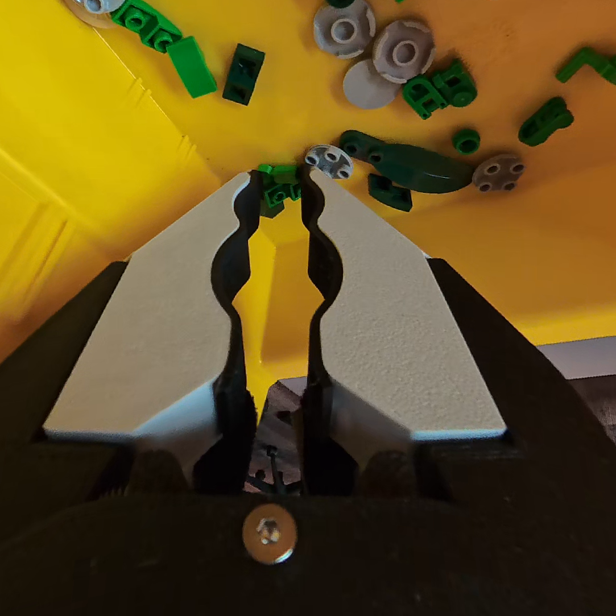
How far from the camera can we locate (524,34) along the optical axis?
10.6cm

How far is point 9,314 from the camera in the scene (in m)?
0.090

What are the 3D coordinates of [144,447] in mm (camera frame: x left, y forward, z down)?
(23, 68, 18)

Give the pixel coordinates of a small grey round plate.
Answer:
(328,160)

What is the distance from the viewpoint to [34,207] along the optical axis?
0.095 meters

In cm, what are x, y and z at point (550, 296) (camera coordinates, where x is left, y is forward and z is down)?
(-6.8, 13.5, -0.5)

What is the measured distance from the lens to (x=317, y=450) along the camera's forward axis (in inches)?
14.36

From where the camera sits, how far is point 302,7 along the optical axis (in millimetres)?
101

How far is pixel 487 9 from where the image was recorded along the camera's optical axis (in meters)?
0.101

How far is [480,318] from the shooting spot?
8.5 centimetres

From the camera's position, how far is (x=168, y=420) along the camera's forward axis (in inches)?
2.75

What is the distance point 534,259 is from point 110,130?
5.01 inches

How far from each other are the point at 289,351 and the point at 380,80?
9.5 cm

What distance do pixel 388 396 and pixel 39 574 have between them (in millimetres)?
47

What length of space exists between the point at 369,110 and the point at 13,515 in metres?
0.120
